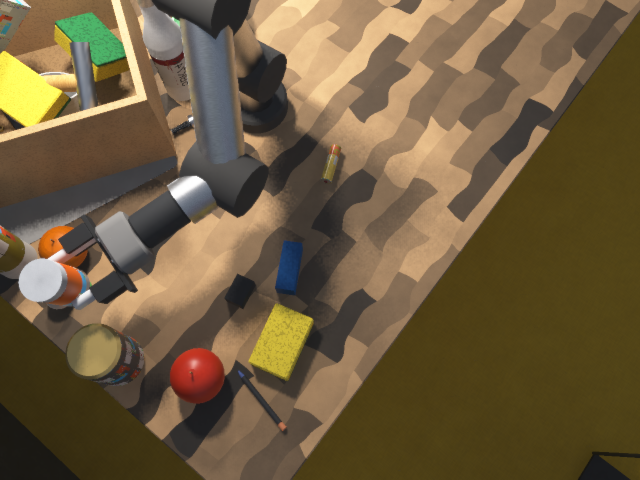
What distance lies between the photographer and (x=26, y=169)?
87.2cm

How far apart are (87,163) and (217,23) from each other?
14.66 inches

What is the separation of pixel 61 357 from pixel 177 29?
1.15m

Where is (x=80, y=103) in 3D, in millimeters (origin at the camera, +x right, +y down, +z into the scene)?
(-347, -198, 835)

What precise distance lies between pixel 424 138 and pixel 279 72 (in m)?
0.27

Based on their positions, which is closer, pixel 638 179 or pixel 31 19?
pixel 31 19

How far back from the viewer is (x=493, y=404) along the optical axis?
1.60 m

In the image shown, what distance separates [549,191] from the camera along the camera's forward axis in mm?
1801

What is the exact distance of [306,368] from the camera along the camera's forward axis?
2.809 ft

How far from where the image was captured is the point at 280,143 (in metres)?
0.98

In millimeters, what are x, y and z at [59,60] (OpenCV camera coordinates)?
(-469, -323, 1036)

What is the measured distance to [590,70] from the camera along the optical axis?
3.340ft

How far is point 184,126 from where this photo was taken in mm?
977

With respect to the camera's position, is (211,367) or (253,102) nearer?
(211,367)

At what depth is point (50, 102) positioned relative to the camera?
840 millimetres

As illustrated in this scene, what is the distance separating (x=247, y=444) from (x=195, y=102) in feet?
1.57

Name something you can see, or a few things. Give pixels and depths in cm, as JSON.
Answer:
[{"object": "bottle", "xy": [52, 282], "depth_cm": 69.3}, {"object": "battery", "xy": [331, 164], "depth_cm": 94.5}]

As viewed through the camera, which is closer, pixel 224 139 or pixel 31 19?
pixel 224 139
